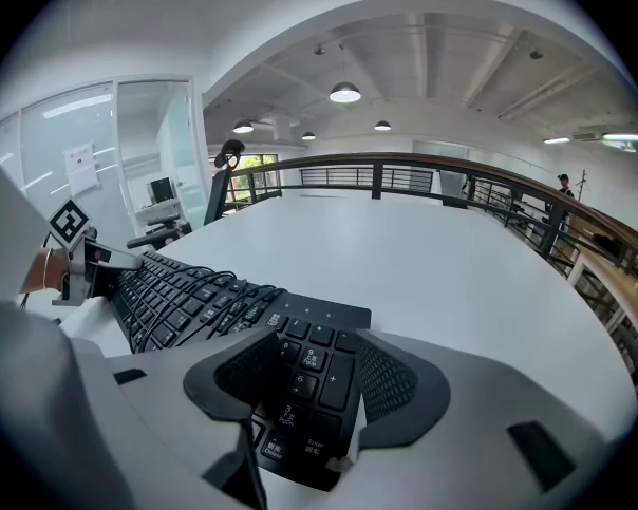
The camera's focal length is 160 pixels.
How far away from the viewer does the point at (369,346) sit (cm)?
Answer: 8.9
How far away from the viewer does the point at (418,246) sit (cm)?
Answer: 27.0
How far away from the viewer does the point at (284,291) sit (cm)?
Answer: 14.8
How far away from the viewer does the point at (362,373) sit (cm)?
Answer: 9.2
